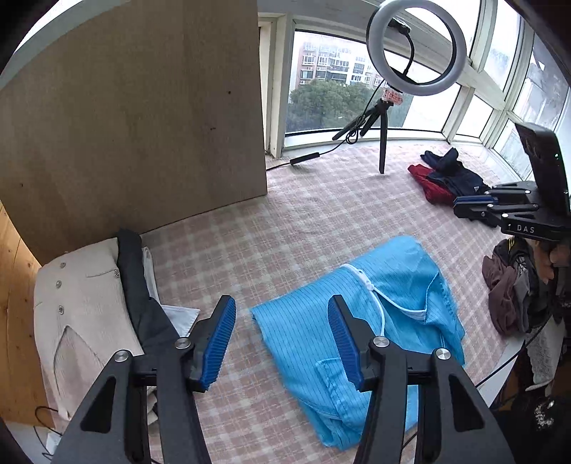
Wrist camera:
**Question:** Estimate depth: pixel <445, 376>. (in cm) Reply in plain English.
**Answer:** Pixel <445, 376> has a depth from the camera of 4.9 centimetres.

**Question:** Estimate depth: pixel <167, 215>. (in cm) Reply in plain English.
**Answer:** Pixel <167, 215> has a depth from the camera of 34.4 centimetres.

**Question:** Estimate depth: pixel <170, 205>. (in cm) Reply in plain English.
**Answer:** Pixel <170, 205> has a depth from the camera of 33.5 centimetres.

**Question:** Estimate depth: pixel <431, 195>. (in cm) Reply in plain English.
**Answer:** Pixel <431, 195> has a depth from the camera of 44.3 centimetres.

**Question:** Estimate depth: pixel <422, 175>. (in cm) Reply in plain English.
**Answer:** Pixel <422, 175> has a depth from the camera of 48.4 centimetres.

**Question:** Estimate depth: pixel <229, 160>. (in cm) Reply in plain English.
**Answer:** Pixel <229, 160> has a depth from the camera of 33.2 centimetres.

